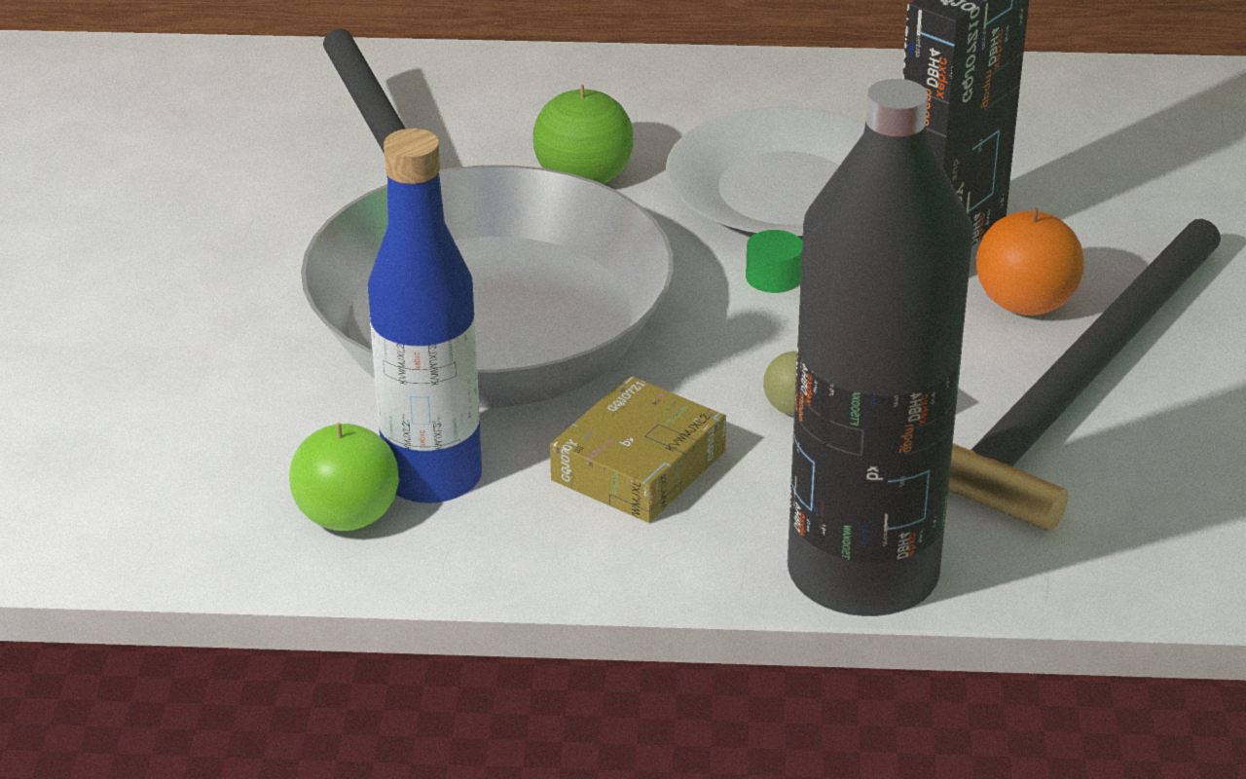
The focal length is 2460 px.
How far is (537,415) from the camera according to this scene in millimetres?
1532

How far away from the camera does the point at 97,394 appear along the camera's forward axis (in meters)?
1.55

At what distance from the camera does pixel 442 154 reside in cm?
178.2

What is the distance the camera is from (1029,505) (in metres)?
1.43

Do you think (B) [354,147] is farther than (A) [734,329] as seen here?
Yes

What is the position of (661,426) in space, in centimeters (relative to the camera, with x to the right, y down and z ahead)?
(2.3, 2.2, 147.5)

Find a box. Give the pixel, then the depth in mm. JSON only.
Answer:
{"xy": [970, 93], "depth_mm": 1592}

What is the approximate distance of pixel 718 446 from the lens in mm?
1491

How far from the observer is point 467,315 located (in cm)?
140.3

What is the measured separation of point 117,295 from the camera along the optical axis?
5.378ft

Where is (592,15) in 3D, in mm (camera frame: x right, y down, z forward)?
(-25, -303, 1996)

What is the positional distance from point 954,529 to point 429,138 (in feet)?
1.26

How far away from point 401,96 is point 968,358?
51.3 cm

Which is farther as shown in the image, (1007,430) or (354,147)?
(354,147)

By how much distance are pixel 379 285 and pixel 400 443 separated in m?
0.10

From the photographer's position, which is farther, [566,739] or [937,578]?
[566,739]

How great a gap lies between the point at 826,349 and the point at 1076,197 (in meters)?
0.51

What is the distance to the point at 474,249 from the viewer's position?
5.493ft
